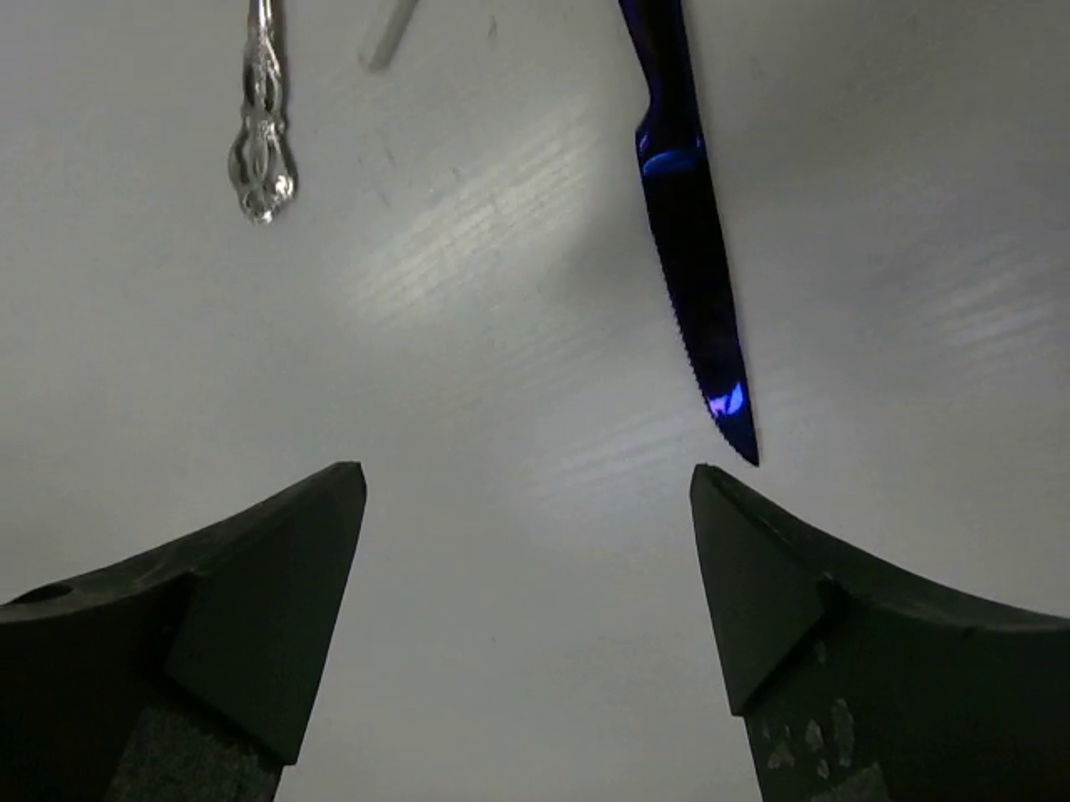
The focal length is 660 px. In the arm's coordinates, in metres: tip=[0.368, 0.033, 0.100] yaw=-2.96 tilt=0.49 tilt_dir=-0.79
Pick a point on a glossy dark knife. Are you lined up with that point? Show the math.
Glossy dark knife: pixel (686, 251)
Where the gripper would land: (608, 343)
Error right in the picture ≈ 0.024 m
Error up in the picture ≈ 0.034 m
Picture right, in the arm's axes = (cos(yaw), sin(yaw)) = (cos(-2.96), sin(-2.96)) = (-0.984, -0.181)
Picture up, in the arm's axes = (-sin(yaw), cos(yaw)) = (0.181, -0.984)
Move = error right · picture right + error up · picture up = 0.024 · (-0.984, -0.181) + 0.034 · (0.181, -0.984) = (-0.017, -0.038) m
Target = tip + move = (0.368, 0.033) + (-0.017, -0.038) = (0.351, -0.005) m
Length of the move = √((-0.017)² + (-0.038)²) = 0.042 m
Lined up (within 0.02 m)? 0.042 ≥ 0.02, so no
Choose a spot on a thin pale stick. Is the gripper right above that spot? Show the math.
Thin pale stick: pixel (388, 34)
Where the gripper would land: (608, 343)
Error right in the picture ≈ -0.070 m
Error up in the picture ≈ 0.093 m
Picture right, in the arm's axes = (cos(yaw), sin(yaw)) = (cos(-2.96), sin(-2.96)) = (-0.984, -0.181)
Picture up, in the arm's axes = (-sin(yaw), cos(yaw)) = (0.181, -0.984)
Move = error right · picture right + error up · picture up = -0.070 · (-0.984, -0.181) + 0.093 · (0.181, -0.984) = (0.086, -0.079) m
Target = tip + move = (0.368, 0.033) + (0.086, -0.079) = (0.454, -0.046) m
Length of the move = √(0.086² + (-0.079)²) = 0.117 m
Lined up (within 0.02 m)? 0.117 ≥ 0.02, so no
